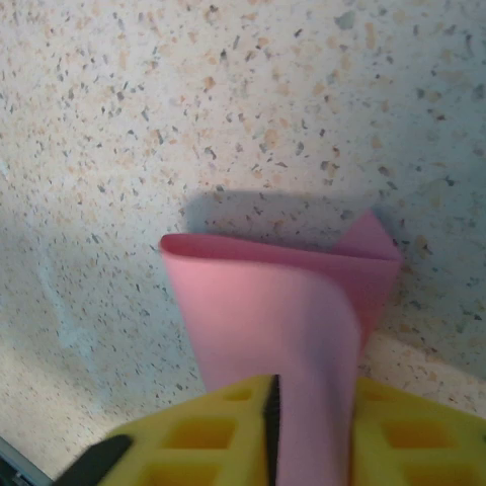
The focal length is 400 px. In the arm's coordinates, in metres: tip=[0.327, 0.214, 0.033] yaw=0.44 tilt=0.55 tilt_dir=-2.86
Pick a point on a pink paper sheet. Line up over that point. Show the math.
Pink paper sheet: at (266, 309)
Spot straight below the gripper: (334, 362)
Offset right in the picture: about -0.024 m
Offset up in the picture: about 0.007 m
Picture right, in the arm's axes = (cos(yaw), sin(yaw)) = (cos(0.44), sin(0.44)) = (0.905, 0.426)
Picture up, in the arm's axes = (-sin(yaw), cos(yaw)) = (-0.426, 0.905)
Move = offset right * picture right + offset up * picture up = -0.024 * (0.905, 0.426) + 0.007 * (-0.426, 0.905) = (-0.025, -0.004) m
Goal = tip + move = (0.327, 0.214) + (-0.025, -0.004) = (0.302, 0.210) m
Distance to move = sqrt((-0.025)^2 + (-0.004)^2) = 0.025 m
Lined up already (within 0.02 m)? 0.025 >= 0.02, so no
